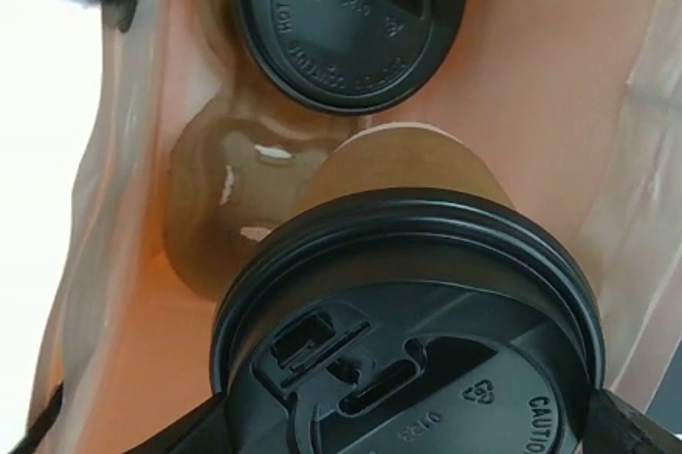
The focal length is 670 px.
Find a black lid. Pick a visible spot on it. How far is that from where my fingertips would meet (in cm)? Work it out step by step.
Where the fingertips would meet: at (412, 408), depth ~ 14.9 cm
Black lid: at (408, 352), depth ~ 13.2 cm
Ahead = object depth - fingertip depth = 13.2 - 14.9 = -1.7 cm
Right of the fingertips ~ -0.1 cm
Down from the fingertips ~ -1.3 cm
Total distance = sqrt(ahead**2 + right**2 + down**2) = sqrt((-1.7)**2 + (-0.1)**2 + (-1.3)**2) = 2.1 cm
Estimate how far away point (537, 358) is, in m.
0.134
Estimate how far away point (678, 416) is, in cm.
41.7
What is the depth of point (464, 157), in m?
0.182
